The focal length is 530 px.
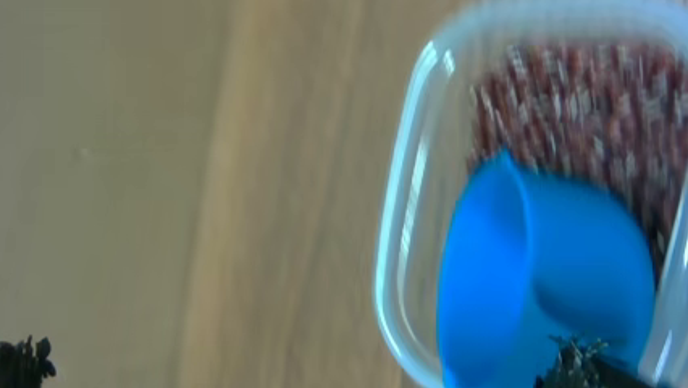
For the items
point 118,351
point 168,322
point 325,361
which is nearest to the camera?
point 325,361

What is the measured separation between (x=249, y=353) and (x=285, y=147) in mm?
169

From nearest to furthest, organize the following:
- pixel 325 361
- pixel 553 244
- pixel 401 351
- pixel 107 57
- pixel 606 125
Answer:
1. pixel 553 244
2. pixel 606 125
3. pixel 401 351
4. pixel 325 361
5. pixel 107 57

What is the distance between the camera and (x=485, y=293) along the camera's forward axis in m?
0.234

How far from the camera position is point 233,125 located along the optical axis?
0.457 m

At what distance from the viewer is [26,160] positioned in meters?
0.379

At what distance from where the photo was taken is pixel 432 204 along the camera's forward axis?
0.804 ft

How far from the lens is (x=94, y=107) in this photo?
406 millimetres

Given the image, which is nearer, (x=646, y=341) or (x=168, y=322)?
(x=646, y=341)

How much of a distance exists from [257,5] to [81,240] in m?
0.248

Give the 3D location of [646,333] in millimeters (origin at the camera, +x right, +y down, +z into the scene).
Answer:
(94, 44, 174)

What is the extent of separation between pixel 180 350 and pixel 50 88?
0.270m

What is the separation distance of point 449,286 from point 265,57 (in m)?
0.273

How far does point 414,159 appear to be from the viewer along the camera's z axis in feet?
0.776

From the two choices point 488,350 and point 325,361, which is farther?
point 325,361

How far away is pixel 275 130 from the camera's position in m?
0.415

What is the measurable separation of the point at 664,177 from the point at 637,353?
0.060 m

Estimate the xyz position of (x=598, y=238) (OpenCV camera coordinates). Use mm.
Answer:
(81, 14, 176)

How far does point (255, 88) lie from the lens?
0.437 m

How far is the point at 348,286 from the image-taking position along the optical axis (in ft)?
1.163

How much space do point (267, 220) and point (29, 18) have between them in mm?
234

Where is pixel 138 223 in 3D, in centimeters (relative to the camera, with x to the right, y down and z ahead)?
(-18.3, 2.7, 45.2)

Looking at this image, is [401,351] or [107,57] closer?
[401,351]
